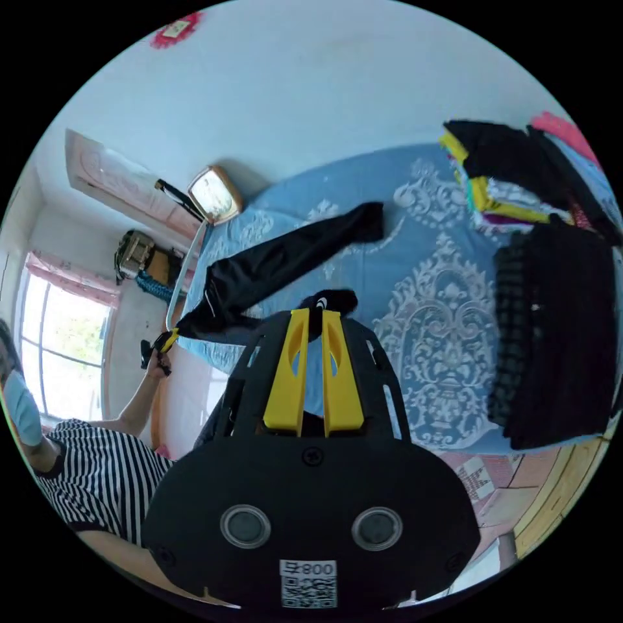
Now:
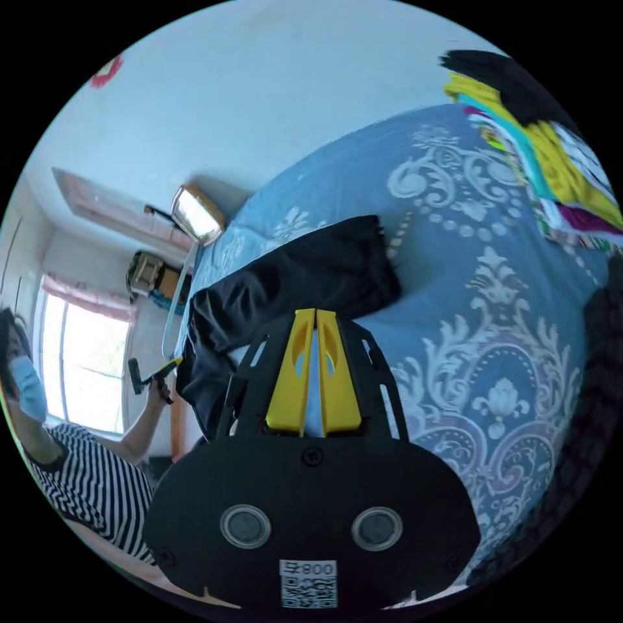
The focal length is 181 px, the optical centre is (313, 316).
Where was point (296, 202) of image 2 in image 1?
[325, 196]
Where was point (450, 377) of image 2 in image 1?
[428, 284]
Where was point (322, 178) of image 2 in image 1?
[346, 183]
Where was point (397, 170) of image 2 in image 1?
[399, 188]
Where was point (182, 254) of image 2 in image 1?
[177, 235]
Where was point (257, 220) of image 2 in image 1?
[285, 205]
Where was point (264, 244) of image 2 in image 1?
[299, 223]
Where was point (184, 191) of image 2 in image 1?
[210, 170]
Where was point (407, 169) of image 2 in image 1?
[406, 190]
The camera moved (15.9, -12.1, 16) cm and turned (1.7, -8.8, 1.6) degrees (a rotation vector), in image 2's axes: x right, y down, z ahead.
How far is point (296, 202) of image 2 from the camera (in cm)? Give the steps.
Same point in image 1: (325, 196)
Lens distortion: too large to triangulate
Depth by eye ≈ 39.2 cm
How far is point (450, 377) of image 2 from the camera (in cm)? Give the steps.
Same point in image 1: (428, 284)
Lens distortion: too large to triangulate
Depth by eye ≈ 13.3 cm
